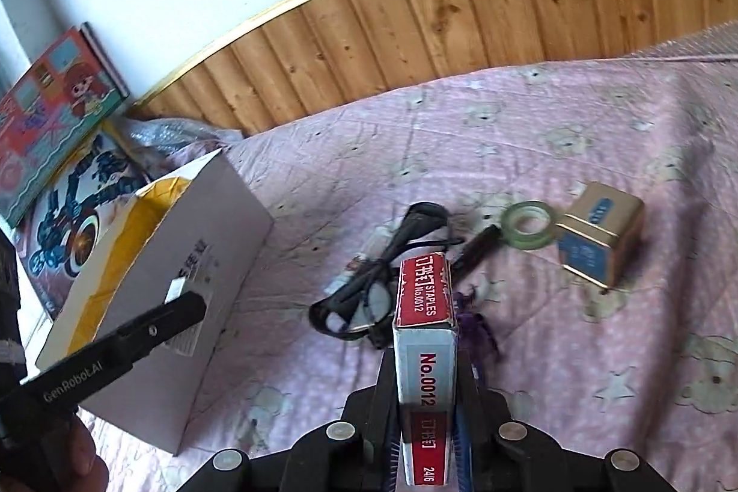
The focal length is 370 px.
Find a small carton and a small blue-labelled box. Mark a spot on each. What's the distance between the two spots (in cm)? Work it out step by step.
Small carton: at (425, 335), depth: about 8.3 cm
Small blue-labelled box: at (599, 232), depth: about 21.5 cm
Offset across the image: about 11.6 cm
Depth offset = 21.5 - 8.3 = 13.2 cm
Straight-line distance = sqrt(offset across the image^2 + depth offset^2) = sqrt(11.6^2 + 13.2^2) = 17.6 cm
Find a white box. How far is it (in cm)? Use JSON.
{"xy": [212, 232], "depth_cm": 33.9}
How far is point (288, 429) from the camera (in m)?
0.25
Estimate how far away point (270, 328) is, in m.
0.32
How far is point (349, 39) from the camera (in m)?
0.53
